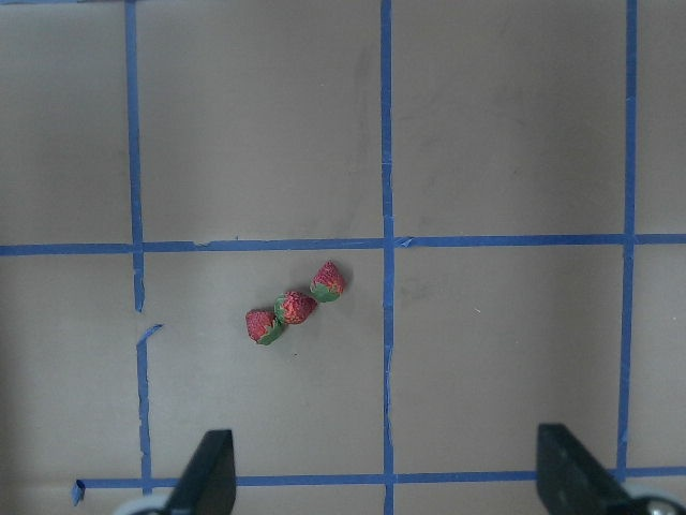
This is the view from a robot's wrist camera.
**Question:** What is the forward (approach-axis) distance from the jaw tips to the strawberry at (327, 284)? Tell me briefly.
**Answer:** Roughly 30.9 centimeters.

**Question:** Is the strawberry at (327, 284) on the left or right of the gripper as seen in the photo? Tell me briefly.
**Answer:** Left.

